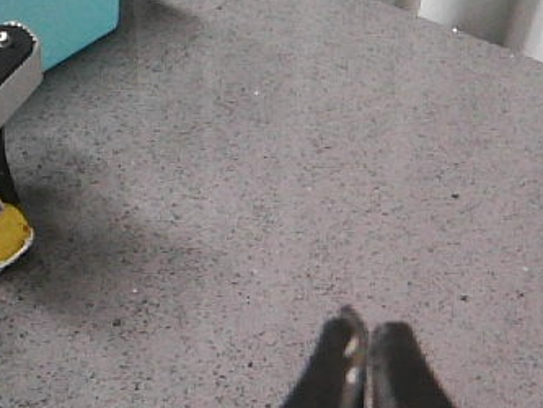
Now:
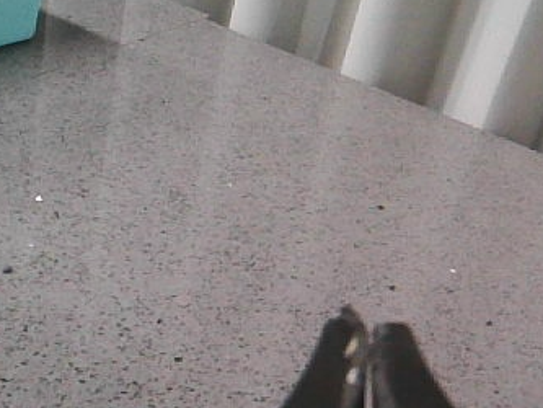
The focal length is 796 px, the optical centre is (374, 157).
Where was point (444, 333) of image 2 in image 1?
[512, 348]
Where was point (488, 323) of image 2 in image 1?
out of view
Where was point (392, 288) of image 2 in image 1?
[464, 298]
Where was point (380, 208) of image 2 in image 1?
[455, 196]
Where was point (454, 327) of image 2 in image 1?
[522, 338]
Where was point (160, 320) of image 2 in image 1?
[251, 363]
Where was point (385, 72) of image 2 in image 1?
[464, 9]
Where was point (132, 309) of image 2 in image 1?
[226, 352]
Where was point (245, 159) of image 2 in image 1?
[323, 152]
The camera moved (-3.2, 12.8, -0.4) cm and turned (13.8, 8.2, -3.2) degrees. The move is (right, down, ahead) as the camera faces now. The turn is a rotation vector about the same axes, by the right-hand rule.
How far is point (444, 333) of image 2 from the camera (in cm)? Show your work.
Same point in image 1: (512, 348)
Lens distortion: small
With the camera's turn undone = (512, 348) rotated by (-13.8, -8.2, 3.2) degrees = (386, 568)
Parallax in y = 568 - 333 = 235 px
Pixels from centre = 568 - 157 = 411 px
Depth = (focal length * move down - pixels from centre * move ahead) / parallax = (796 * 12.8 - 411 * (-0.4)) / 235 = (10188.8 - (-164.4)) / 235 = 10353.2 / 235 = 44.1 cm
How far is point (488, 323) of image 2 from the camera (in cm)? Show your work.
Same point in image 1: out of view, so can't triangulate
Depth ~ 45.9 cm
